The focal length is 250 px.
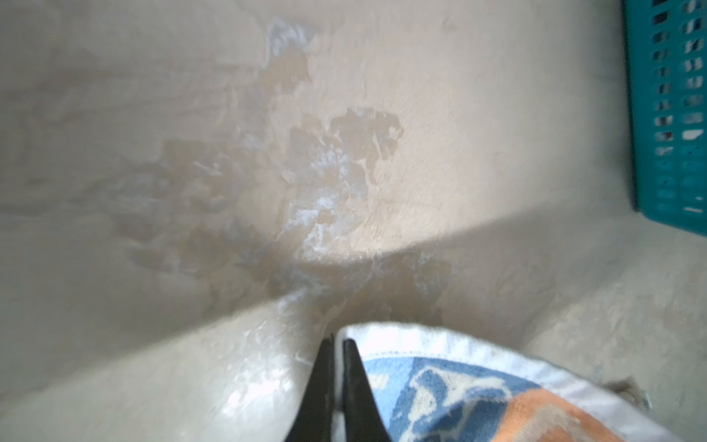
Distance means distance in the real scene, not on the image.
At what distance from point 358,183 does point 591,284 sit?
226 millimetres

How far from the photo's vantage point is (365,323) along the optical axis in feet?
0.430

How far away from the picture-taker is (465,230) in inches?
5.87

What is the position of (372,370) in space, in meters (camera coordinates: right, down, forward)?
(0.015, 0.065, 0.110)

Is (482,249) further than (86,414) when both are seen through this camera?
Yes

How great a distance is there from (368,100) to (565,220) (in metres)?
0.175

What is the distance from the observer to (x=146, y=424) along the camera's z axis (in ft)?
0.327

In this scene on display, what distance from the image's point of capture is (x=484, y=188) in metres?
0.151

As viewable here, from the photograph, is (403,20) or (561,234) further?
(561,234)

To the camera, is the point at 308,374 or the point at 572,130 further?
the point at 572,130

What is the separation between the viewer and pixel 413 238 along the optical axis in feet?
0.447

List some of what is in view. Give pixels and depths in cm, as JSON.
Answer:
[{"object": "towel", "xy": [459, 386], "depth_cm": 12.8}]

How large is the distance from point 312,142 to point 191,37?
57mm

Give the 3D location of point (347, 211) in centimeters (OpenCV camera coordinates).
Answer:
(0.3, -0.1, 12.1)

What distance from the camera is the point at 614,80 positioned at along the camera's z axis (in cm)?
18.6

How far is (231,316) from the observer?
0.351ft

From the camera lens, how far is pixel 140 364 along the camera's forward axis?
97mm

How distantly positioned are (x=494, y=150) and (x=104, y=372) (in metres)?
0.213
